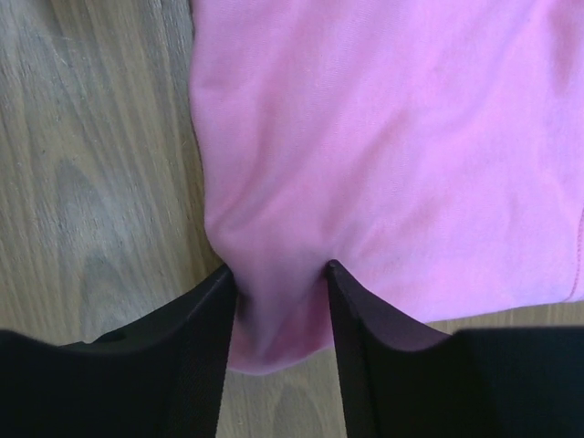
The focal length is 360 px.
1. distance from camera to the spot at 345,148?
0.140 metres
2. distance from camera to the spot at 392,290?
0.158 metres
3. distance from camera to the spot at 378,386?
0.062 metres
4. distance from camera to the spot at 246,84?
0.130 metres
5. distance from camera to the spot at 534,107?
0.151 metres
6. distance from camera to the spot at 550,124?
0.153 metres
